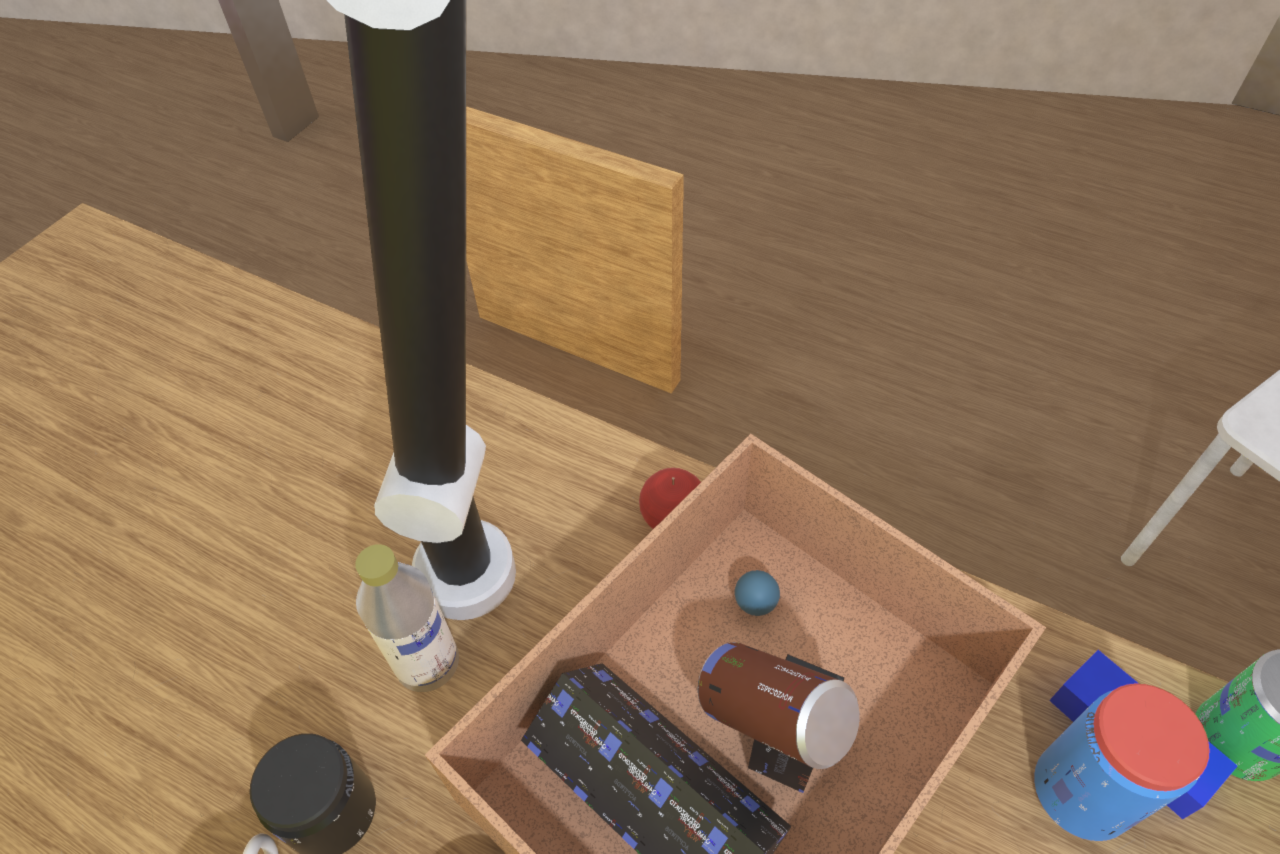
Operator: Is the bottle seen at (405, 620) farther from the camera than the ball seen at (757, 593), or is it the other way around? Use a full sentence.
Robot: Between the bottle seen at (405, 620) and the ball seen at (757, 593), the greater distance from the camera belongs to the ball.
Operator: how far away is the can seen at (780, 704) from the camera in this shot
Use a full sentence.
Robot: The can seen at (780, 704) appears at a camera distance of 0.68 metres.
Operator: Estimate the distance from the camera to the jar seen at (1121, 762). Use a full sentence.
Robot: The range from the camera to the jar seen at (1121, 762) is 0.65 metres.
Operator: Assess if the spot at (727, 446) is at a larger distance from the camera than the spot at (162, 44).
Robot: no
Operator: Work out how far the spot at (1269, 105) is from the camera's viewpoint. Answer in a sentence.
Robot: The camera's distance to the spot at (1269, 105) comes out to 2.82 metres.
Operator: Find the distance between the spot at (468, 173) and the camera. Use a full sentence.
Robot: In camera coordinates, the spot at (468, 173) has a depth of 1.99 metres.
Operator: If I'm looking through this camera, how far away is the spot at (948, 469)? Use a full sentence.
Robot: The z-distance from the camera to the spot at (948, 469) is 2.06 metres.
